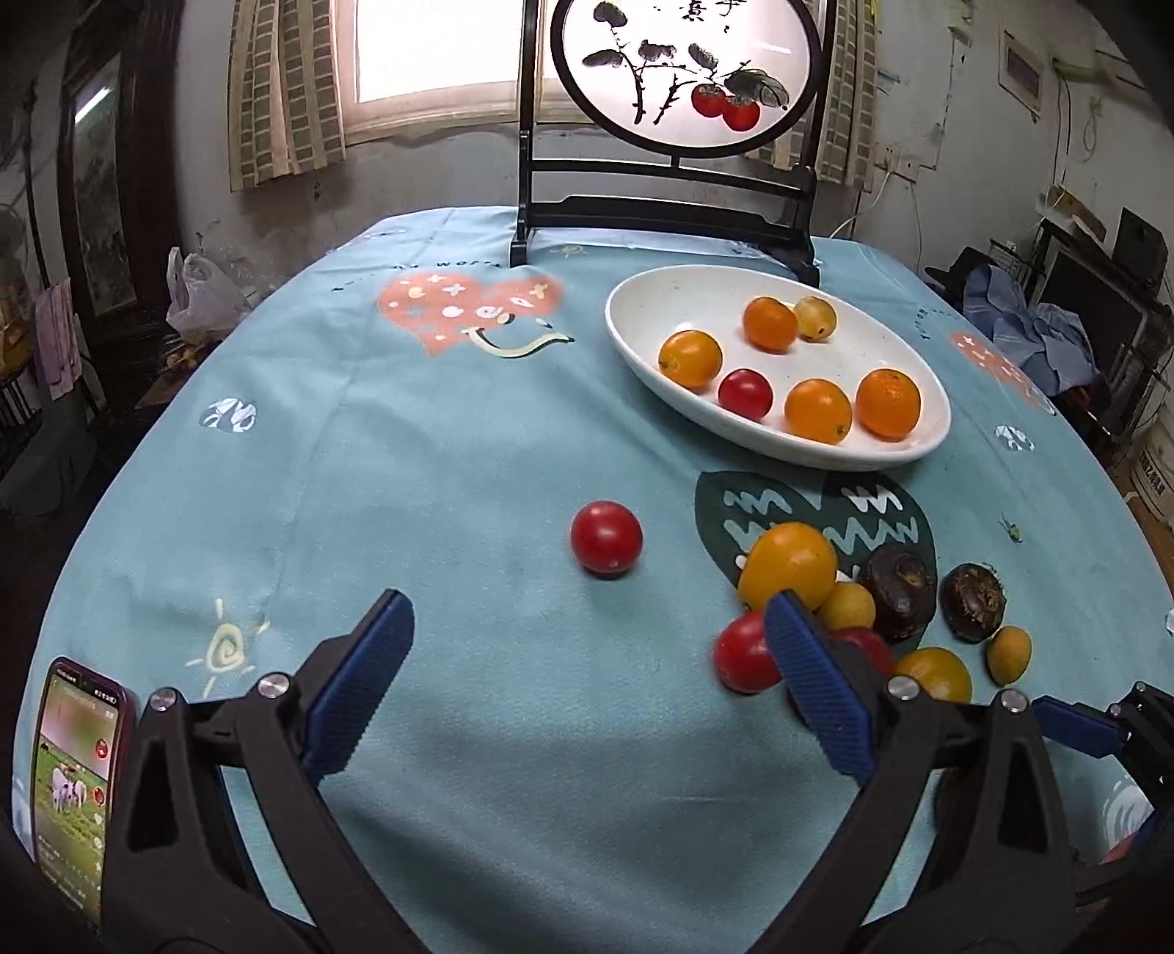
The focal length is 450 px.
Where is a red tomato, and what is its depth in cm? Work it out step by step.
Pixel: (605, 531)
Opposite edges: (606, 501), (606, 574)
Size in pixels = 574 - 501 = 73 px
Physical size ≈ 2.9 cm
Distance from the camera = focal length * physical size / size in pixels = 450 * 2.9 / 73 = 17.9 cm
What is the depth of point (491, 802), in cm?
11.2
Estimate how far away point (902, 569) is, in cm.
16.1
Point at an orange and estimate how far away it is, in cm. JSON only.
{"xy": [886, 395], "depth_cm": 23.0}
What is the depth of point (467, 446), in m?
0.227
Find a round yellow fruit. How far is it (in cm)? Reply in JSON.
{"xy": [792, 555], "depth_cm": 15.5}
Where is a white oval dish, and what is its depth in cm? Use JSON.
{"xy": [658, 303], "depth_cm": 34.1}
